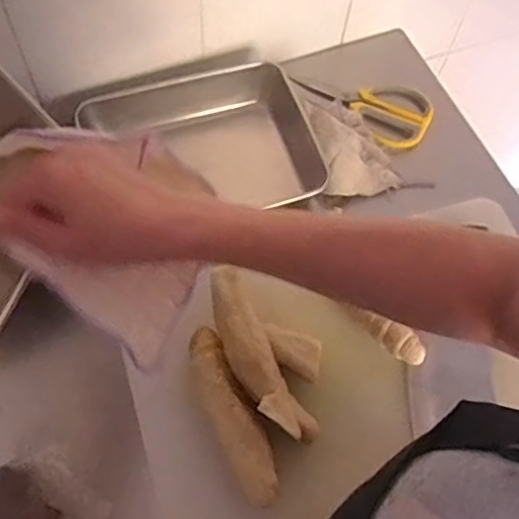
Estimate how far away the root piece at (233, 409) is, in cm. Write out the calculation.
Edge pixels: (195, 333), (271, 503)
Physical span ≈ 17.6 cm
Apparent span = √((271 − 195)² + (503 − 333)²) = 186 px
Focal length ≈ 620 px
Distance from the camera = focal length × physical span / apparent span = 620 × 17.6 / 186 = 58.7 cm
